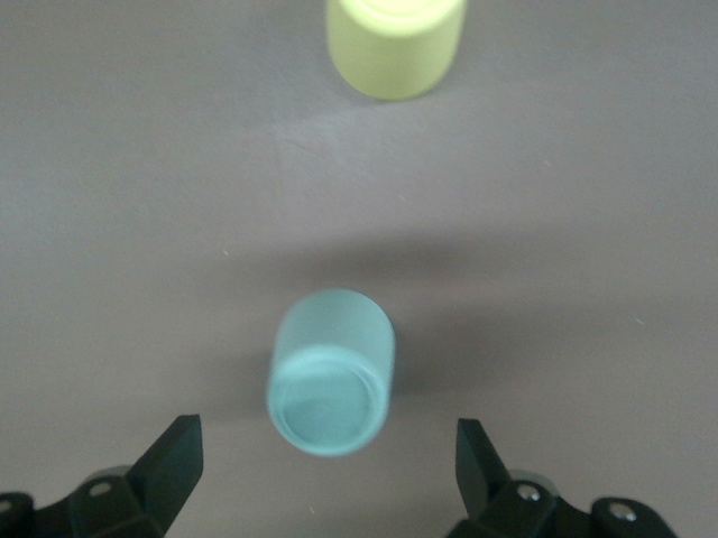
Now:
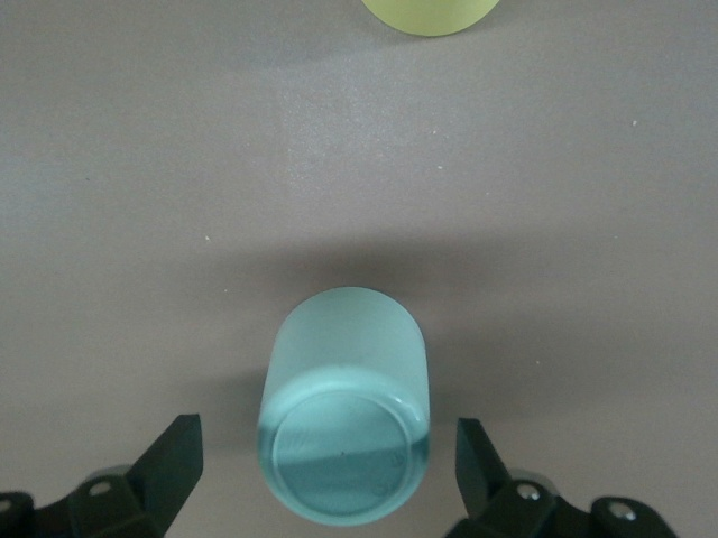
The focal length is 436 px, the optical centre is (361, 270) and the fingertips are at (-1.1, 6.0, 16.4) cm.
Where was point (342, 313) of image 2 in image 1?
[328, 308]
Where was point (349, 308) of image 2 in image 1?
[333, 304]
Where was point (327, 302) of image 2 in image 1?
[317, 299]
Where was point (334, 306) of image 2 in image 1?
[322, 302]
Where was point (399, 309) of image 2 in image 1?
[372, 305]
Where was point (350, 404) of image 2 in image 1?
[332, 371]
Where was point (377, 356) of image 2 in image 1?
[351, 339]
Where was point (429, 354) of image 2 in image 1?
[398, 337]
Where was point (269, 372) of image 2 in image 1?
[274, 349]
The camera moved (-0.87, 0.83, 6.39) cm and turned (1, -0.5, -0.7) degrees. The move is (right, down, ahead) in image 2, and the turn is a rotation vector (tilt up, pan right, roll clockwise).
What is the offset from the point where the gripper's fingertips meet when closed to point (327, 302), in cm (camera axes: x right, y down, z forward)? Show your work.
In image 1: (317, 299)
Lens distortion: small
Without the rotation = (317, 299) rotated by (-1, 0.5, 0.7) degrees = (320, 306)
Parallax in x = 320 − 327 = -7 px, too small to triangulate
Depth by eye ≈ 20.0 cm
Right of the camera = (x − centre x) × depth ÷ focal length = (327 − 361) × 20.0 ÷ 436 = -1.6 cm
Down from the camera = (y − centre y) × depth ÷ focal length = (302 − 270) × 20.0 ÷ 436 = 1.5 cm
Offset = (right, down, depth) − fingertips = (-1.6, 1.5, 20.0) − (-1.1, 6.0, 16.4) = (-0.5, -4.5, 3.6) cm
Is that point where the fingertips would close? no
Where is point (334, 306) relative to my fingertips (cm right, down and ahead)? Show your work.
In image 1: (322, 302)
Lens distortion: small
Without the rotation = (322, 302) rotated by (-1, 0.5, 0.7) degrees = (325, 309)
Parallax in x = 325 − 334 = -9 px, too small to triangulate
Depth by eye ≈ 19.2 cm
Right of the camera = (x − centre x) × depth ÷ focal length = (334 − 361) × 19.2 ÷ 436 = -1.2 cm
Down from the camera = (y − centre y) × depth ÷ focal length = (306 − 270) × 19.2 ÷ 436 = 1.6 cm
Offset = (right, down, depth) − fingertips = (-1.2, 1.6, 19.2) − (-1.1, 6.0, 16.4) = (-0.1, -4.4, 2.8) cm
Is that point where the fingertips would close? no
